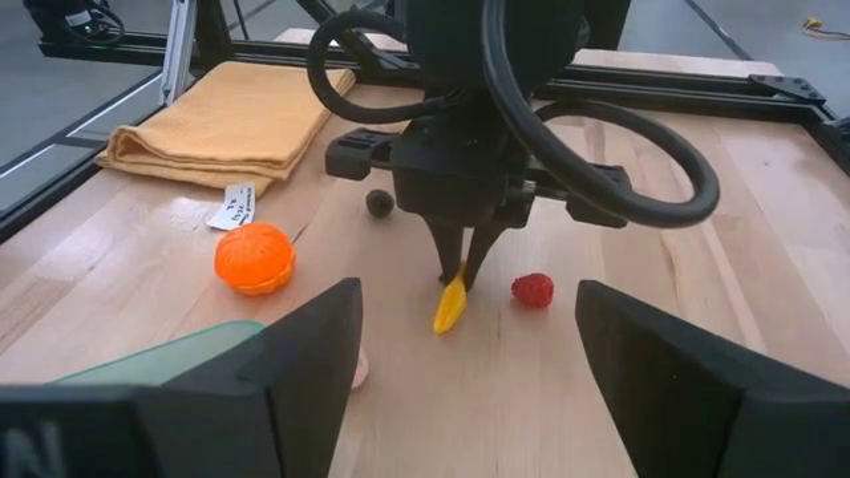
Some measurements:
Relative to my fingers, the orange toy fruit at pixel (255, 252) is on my left.
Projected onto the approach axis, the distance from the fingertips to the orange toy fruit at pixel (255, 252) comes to 6.6 inches.
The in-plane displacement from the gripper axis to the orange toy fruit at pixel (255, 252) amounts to 4.9 inches left and 2.2 inches down.
